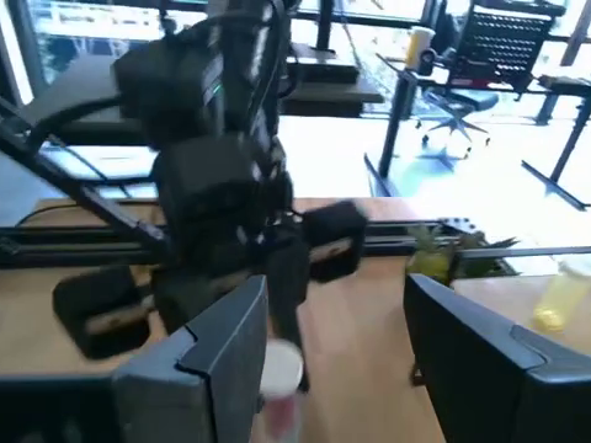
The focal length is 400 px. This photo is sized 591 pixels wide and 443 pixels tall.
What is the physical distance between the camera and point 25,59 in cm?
295.3

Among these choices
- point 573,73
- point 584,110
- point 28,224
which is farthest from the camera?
point 584,110

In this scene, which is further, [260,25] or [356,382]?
[356,382]

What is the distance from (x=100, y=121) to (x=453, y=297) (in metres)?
0.895

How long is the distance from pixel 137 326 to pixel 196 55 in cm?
16.1

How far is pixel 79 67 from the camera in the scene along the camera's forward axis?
1164 millimetres

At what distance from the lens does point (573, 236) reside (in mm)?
2326

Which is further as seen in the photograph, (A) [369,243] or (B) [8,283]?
(A) [369,243]

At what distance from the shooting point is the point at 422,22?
3337 millimetres

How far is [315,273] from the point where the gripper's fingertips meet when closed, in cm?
16.0

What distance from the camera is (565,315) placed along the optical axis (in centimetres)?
32.0

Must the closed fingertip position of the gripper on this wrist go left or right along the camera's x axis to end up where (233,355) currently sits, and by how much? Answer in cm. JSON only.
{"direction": "left", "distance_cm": 2.4}

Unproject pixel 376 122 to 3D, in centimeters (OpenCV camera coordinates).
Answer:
(70.6, -86.4, 347.4)

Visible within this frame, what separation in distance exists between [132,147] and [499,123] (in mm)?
3530

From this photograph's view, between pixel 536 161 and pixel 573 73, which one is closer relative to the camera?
pixel 573 73

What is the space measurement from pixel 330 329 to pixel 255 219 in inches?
11.84

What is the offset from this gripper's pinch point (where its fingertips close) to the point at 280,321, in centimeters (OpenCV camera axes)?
(-2.2, 3.7, 11.2)

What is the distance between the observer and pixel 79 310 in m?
0.197

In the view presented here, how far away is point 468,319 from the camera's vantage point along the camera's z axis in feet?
0.250

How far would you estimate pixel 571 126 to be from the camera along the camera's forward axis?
2.785 meters

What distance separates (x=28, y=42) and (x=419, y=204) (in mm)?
3396

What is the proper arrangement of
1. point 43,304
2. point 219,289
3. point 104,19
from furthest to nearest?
point 104,19
point 43,304
point 219,289

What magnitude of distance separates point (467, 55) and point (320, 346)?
2005mm

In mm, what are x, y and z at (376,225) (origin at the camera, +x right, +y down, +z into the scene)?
(137, 8, 673)

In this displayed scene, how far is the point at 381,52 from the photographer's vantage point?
103.07 inches

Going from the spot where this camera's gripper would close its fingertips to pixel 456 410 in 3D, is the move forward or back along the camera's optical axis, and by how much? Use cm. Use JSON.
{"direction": "back", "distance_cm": 3.0}

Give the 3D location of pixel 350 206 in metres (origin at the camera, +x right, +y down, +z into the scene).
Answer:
(0.038, -0.011, 0.275)
